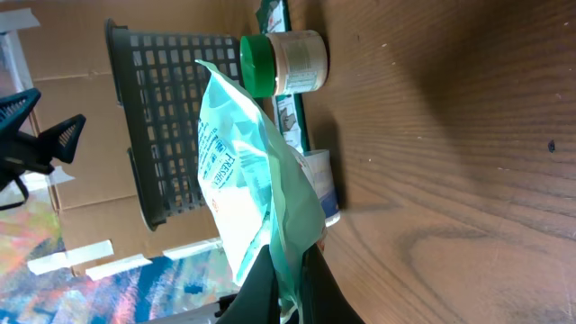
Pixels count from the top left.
### Next, the distance between the point at (x=59, y=96) and the point at (x=109, y=229). Measure in m.
0.414 m

### Tell me the depth offset from the point at (x=286, y=215) to the point at (x=213, y=176). Measure in m.
0.035 m

### Quick one: depth of the point at (x=127, y=227) (m)?
0.920 m

### Distance from camera to the point at (x=493, y=65): does it exceed 0.07 m? True or false?
true

### How far do you reckon the point at (x=213, y=176) is from the point at (x=153, y=22) (m)?
0.909 m

### Does the point at (x=109, y=229) fall at a range of less than 0.4 m from the camera? True or false?
false

### How far are the point at (x=286, y=215) and the point at (x=127, y=227) from each other (m)?
0.992 m

